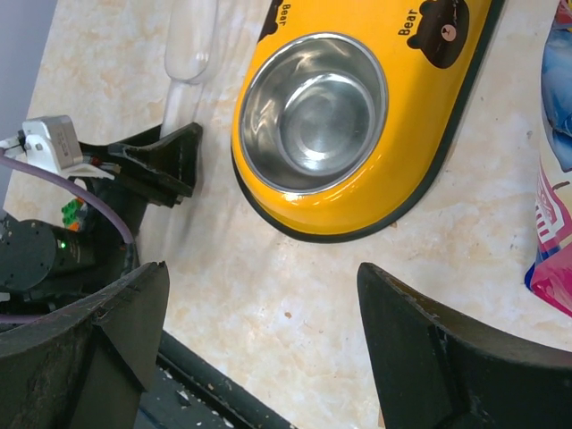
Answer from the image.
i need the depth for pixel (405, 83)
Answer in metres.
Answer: The depth is 0.291 meters.
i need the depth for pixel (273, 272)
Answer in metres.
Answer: The depth is 0.383 meters.
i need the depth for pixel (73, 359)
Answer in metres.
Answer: The depth is 0.076 meters.
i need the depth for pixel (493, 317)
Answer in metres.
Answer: The depth is 0.289 meters.
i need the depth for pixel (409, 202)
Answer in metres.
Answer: The depth is 0.321 meters.
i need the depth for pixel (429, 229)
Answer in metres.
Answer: The depth is 0.317 meters.
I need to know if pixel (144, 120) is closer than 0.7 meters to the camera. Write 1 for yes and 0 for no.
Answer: 1
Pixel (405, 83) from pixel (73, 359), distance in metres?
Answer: Somewhere around 0.282 meters.
